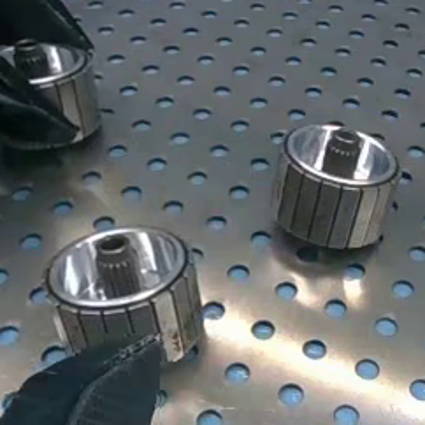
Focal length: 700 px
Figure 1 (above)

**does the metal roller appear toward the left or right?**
right

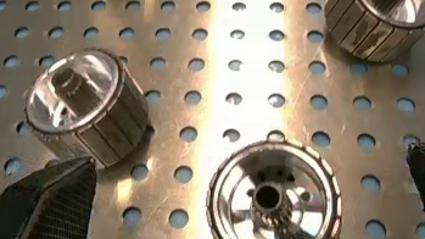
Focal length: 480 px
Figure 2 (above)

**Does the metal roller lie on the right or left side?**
left

